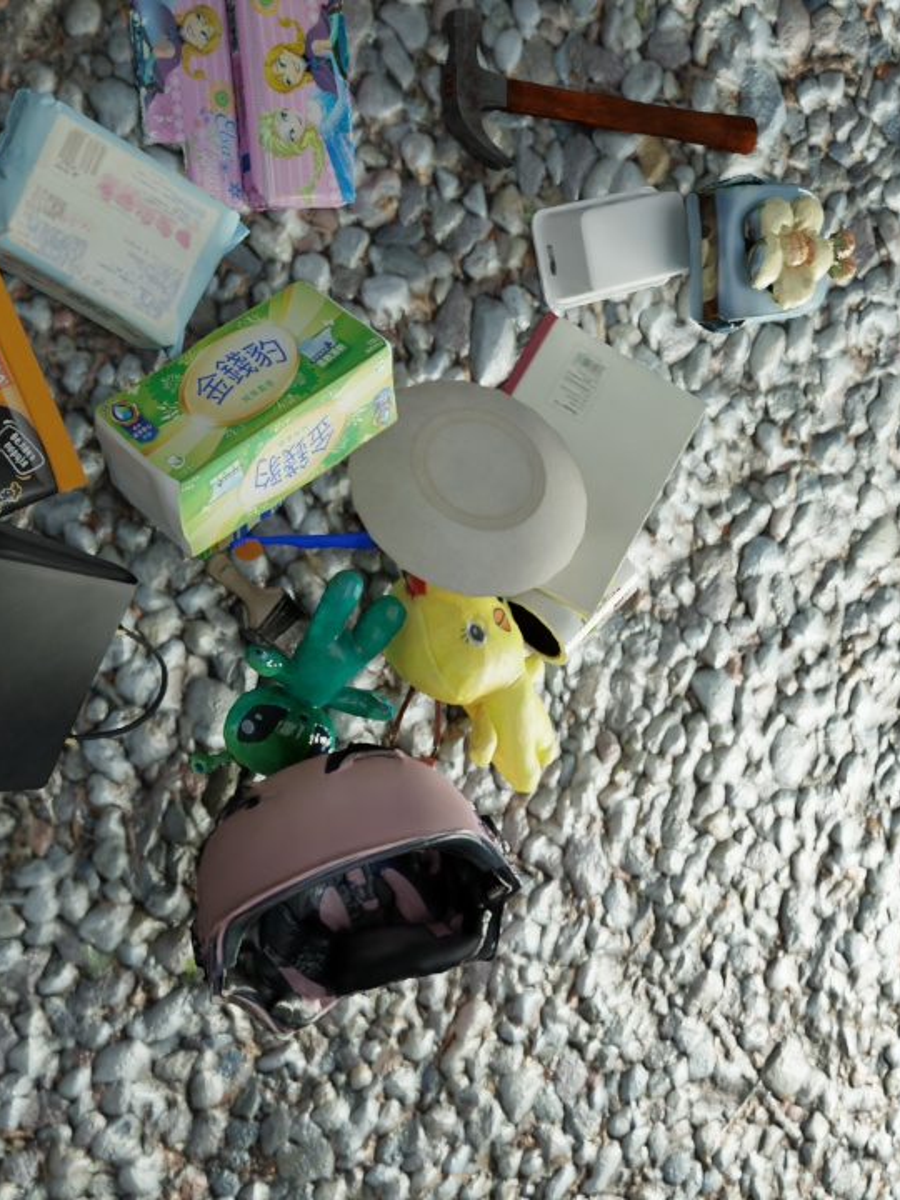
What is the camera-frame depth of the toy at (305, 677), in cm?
112.1
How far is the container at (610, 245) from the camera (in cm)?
122.8
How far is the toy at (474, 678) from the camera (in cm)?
116.9
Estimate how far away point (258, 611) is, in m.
1.114
